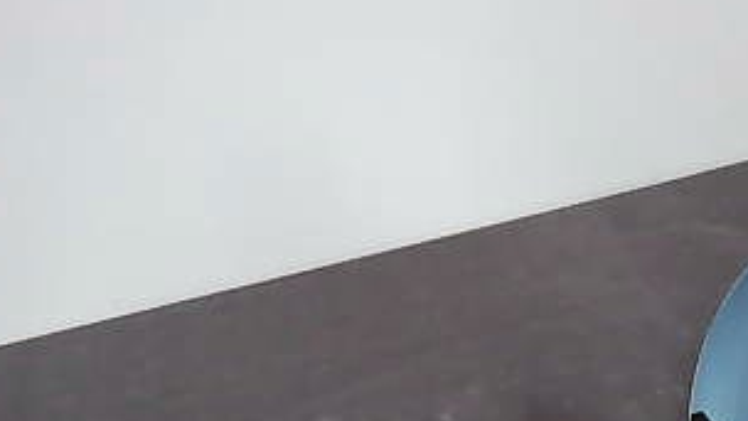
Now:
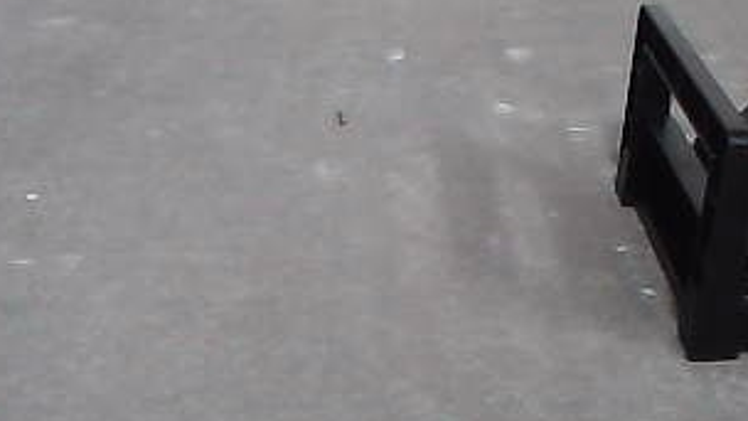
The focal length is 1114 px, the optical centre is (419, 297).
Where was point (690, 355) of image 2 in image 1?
out of view
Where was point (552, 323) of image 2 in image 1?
out of view
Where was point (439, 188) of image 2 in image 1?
out of view
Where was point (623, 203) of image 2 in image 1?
out of view
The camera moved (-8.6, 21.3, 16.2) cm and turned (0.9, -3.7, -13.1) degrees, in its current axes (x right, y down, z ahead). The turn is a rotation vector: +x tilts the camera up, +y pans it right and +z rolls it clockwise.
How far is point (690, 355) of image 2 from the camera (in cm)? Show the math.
Same point in image 1: out of view, so can't triangulate
Estimated depth: about 36.0 cm
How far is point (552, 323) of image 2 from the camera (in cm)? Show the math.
Same point in image 1: out of view, so can't triangulate
Estimated depth: about 37.7 cm
